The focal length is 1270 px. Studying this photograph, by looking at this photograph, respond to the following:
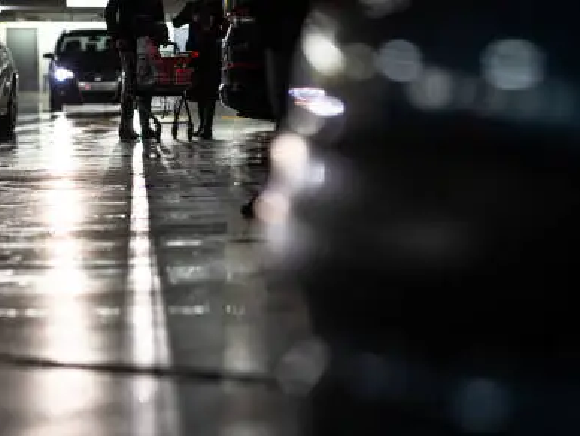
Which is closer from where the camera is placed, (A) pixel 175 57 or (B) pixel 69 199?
(B) pixel 69 199

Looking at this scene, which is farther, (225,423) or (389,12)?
(389,12)

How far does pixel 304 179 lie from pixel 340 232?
419mm

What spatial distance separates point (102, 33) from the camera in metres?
27.9

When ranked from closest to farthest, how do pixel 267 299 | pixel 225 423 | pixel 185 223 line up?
1. pixel 225 423
2. pixel 267 299
3. pixel 185 223

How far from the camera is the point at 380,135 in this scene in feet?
16.7

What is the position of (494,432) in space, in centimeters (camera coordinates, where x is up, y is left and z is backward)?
(-72, -68, -424)

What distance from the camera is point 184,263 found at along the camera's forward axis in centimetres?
746

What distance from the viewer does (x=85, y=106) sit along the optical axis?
1248 inches

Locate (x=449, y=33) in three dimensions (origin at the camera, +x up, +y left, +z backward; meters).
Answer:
(0.71, -0.61, -4.85)

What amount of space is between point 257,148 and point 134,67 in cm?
197

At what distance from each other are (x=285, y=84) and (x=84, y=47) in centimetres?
2016

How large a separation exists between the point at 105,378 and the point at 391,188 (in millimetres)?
1347

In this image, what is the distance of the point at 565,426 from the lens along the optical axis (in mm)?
4260

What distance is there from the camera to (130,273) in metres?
7.18

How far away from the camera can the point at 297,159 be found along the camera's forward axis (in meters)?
5.92

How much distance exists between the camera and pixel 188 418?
4413 millimetres

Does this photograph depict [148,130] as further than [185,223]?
Yes

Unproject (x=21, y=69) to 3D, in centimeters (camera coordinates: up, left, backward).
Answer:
(491, 888, -4235)

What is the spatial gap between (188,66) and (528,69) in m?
14.2

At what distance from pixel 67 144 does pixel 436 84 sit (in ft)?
41.5

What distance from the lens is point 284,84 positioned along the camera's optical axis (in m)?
8.58

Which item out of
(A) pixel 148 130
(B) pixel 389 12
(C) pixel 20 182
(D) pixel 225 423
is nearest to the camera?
(D) pixel 225 423
